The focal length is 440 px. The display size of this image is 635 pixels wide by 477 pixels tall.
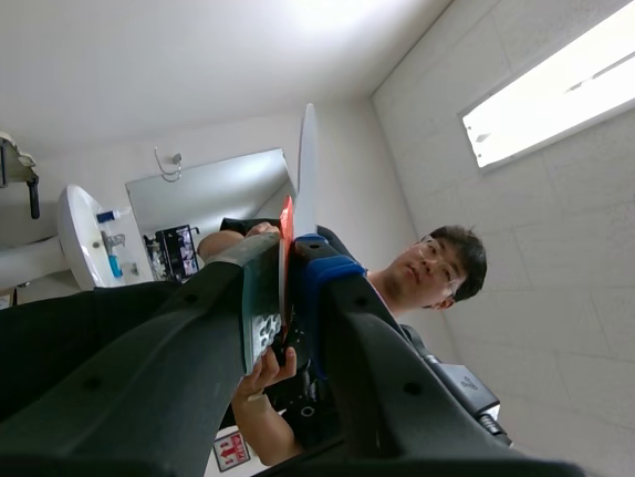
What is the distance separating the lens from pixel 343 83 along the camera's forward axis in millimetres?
2425

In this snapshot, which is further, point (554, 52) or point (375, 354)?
point (554, 52)

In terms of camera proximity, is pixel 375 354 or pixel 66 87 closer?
pixel 375 354

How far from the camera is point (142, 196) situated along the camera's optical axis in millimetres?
2506

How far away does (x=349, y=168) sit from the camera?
2647 mm

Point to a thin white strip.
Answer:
[305, 165]

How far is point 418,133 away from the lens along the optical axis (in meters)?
2.41

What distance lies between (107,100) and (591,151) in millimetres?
1953

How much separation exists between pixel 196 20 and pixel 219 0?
4.95 inches

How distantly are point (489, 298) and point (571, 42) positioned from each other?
1301 millimetres

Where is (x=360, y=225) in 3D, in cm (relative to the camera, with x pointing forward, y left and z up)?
(264.2, -26.1, 8.0)

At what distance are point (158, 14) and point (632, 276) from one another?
6.273 ft

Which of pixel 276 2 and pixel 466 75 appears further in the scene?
pixel 466 75

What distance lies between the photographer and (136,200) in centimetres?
251.8

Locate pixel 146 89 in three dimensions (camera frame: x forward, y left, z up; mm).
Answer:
(1885, 739, 647)

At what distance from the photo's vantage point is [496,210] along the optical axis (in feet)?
6.74

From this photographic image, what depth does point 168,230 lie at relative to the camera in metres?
2.78

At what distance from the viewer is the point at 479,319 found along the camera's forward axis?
2.43m
